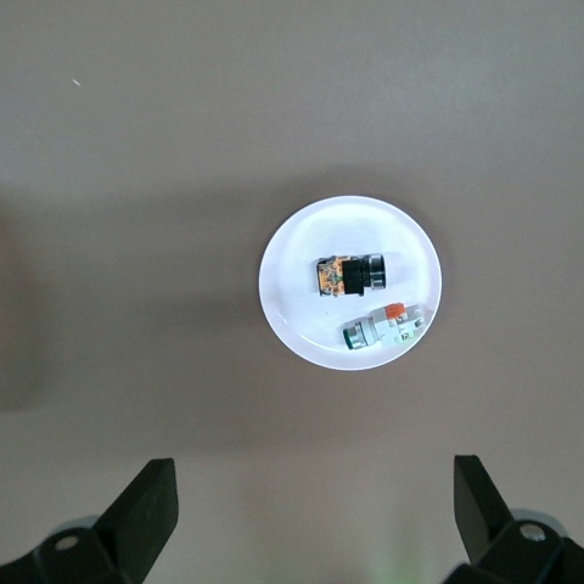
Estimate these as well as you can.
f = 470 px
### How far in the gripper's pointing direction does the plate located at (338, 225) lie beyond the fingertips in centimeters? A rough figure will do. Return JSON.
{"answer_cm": 32}

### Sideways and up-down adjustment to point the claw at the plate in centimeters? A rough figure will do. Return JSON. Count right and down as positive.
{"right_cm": 1, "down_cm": -9}

